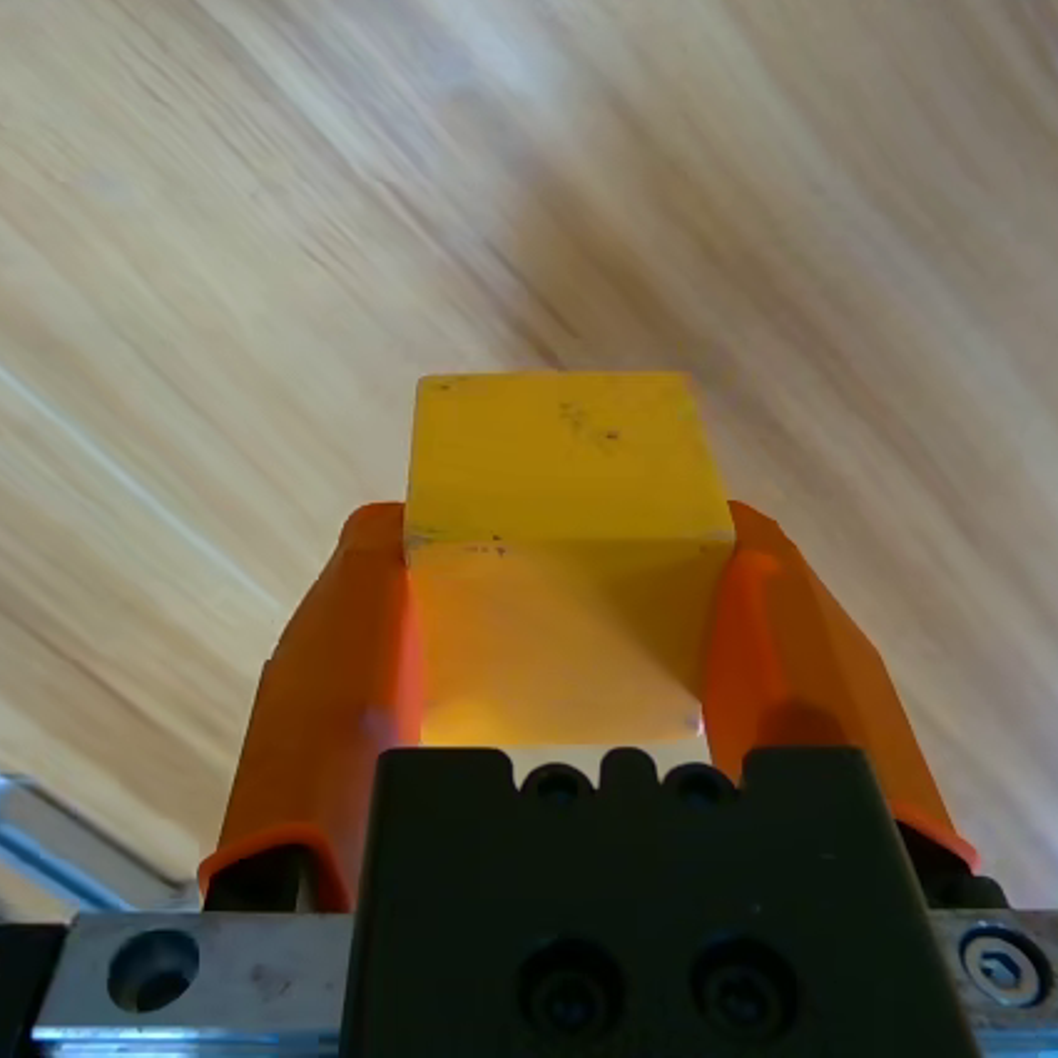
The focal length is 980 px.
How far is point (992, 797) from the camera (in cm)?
24.9
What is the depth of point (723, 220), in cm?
18.2
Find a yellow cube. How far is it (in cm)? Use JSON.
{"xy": [571, 529], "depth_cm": 12.0}
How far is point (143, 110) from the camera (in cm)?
18.4
